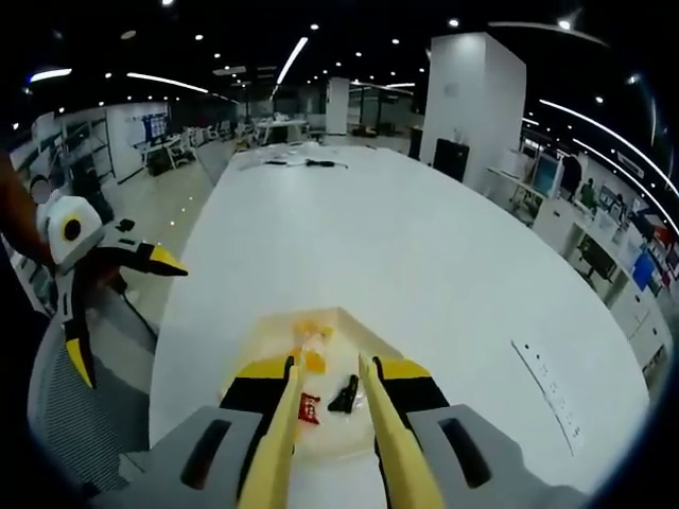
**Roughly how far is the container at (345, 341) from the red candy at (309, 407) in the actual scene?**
approx. 0.108 m

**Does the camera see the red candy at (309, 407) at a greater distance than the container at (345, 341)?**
no

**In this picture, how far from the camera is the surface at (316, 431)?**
approx. 0.194 m

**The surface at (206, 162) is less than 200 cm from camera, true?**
yes

